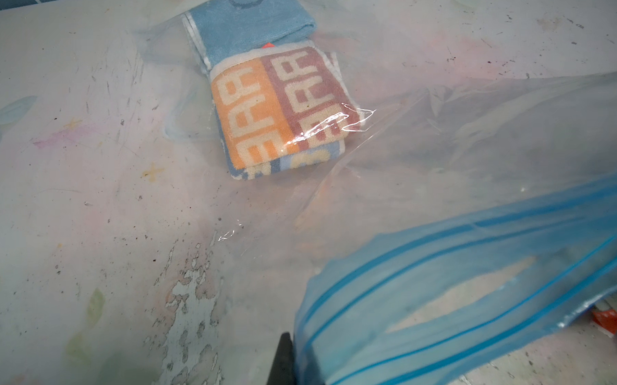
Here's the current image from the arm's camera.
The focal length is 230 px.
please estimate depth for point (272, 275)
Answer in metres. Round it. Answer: That's 0.20 metres.
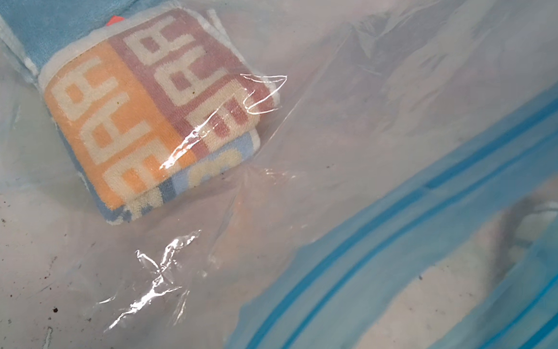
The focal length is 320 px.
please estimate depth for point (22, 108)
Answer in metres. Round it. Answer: That's 0.25 metres.
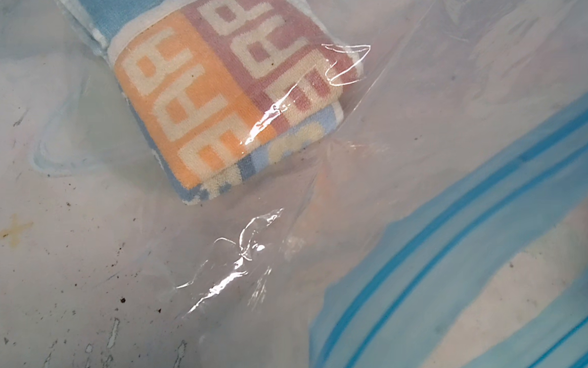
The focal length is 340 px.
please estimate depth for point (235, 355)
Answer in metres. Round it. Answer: That's 0.19 metres.
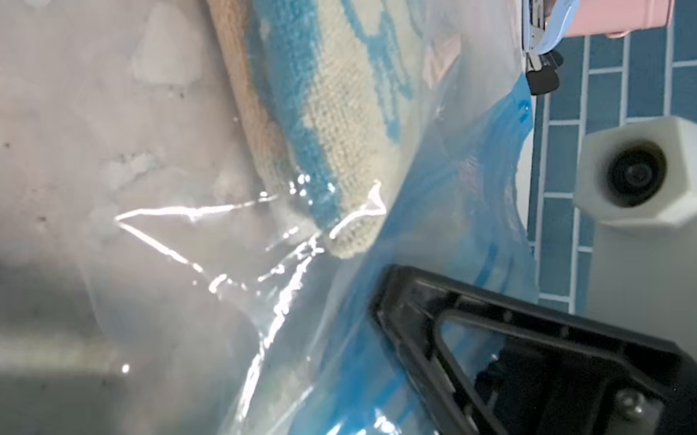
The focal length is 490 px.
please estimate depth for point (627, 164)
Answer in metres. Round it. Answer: That's 0.17 metres.
